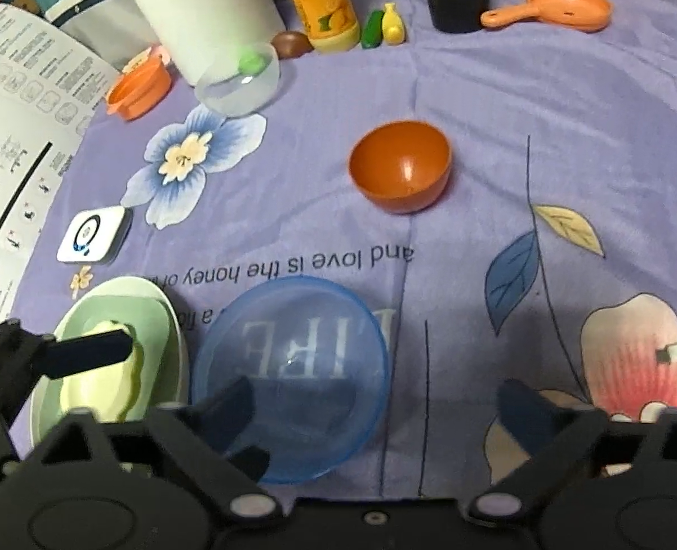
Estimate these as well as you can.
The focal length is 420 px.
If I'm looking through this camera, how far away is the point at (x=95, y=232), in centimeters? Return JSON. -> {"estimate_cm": 36.8}
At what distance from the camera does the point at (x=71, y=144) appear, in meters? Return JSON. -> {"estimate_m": 0.560}
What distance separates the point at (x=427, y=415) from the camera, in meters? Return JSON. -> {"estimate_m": 0.206}
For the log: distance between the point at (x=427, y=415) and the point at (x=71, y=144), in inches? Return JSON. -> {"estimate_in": 26.3}
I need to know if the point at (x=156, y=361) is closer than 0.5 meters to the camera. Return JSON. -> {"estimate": true}
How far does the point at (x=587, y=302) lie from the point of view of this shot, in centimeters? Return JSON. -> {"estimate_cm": 19.9}
